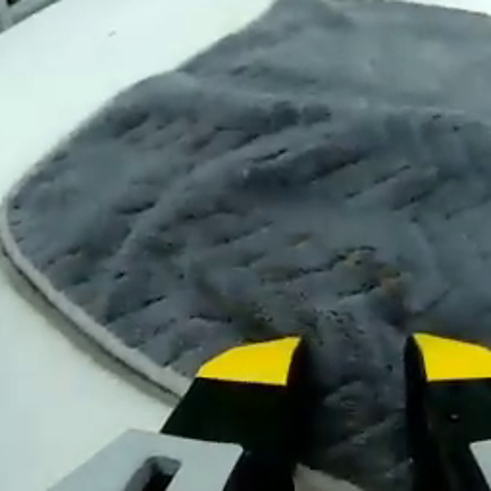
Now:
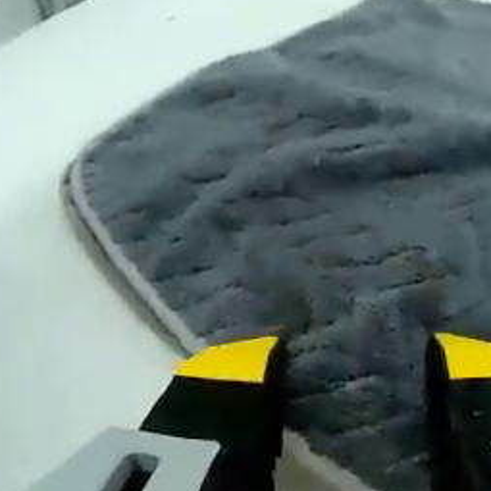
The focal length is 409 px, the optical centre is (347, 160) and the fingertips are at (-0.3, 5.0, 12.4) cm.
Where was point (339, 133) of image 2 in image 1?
[261, 141]
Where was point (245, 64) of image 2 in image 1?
[157, 85]
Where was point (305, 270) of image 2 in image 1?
[258, 288]
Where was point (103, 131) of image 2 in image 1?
[25, 173]
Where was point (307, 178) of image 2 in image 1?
[238, 192]
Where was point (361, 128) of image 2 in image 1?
[280, 132]
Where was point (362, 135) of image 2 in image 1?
[285, 139]
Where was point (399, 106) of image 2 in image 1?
[316, 105]
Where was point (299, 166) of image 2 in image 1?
[228, 182]
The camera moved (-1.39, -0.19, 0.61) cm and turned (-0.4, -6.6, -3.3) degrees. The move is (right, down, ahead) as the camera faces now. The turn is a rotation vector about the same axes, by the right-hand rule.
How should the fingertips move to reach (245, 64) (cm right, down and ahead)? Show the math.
Match in image 1: (157, 85)
Lens distortion: too large to triangulate
Depth ≈ 26.7 cm
Right of the camera ≈ -7.0 cm
Down from the camera ≈ -6.5 cm
Offset = (right, down, depth) - fingertips = (-7.0, -6.5, 26.7) - (-0.3, 5.0, 12.4) = (-6.7, -11.5, 14.3) cm
Between the fingers? no
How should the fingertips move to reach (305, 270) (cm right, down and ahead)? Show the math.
Match in image 1: (258, 288)
Lens distortion: too large to triangulate
Depth ≈ 14.2 cm
Right of the camera = (x - centre x) * depth / focal length = (305 - 347) * 14.2 / 409 = -1.5 cm
Down from the camera = (y - centre y) * depth / focal length = (270 - 160) * 14.2 / 409 = 3.8 cm
Offset = (right, down, depth) - fingertips = (-1.5, 3.8, 14.2) - (-0.3, 5.0, 12.4) = (-1.2, -1.2, 1.8) cm
Between the fingers? no
